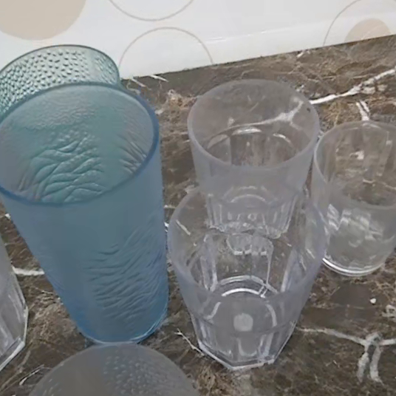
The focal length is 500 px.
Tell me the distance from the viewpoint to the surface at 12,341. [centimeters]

Roughly 31.5 cm

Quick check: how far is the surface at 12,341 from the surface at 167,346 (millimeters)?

Roughly 98 mm

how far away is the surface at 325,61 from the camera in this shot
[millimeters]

Roughly 516 mm

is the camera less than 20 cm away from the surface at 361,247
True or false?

False

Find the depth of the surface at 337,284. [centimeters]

Roughly 34.4 cm

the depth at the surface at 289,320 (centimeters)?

Roughly 31.6 cm

